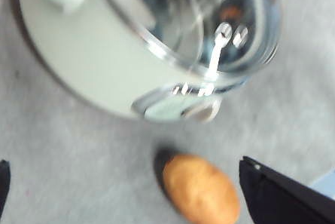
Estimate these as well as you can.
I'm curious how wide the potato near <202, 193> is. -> 65 millimetres
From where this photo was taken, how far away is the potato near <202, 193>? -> 360 millimetres
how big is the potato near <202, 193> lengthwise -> 98 millimetres
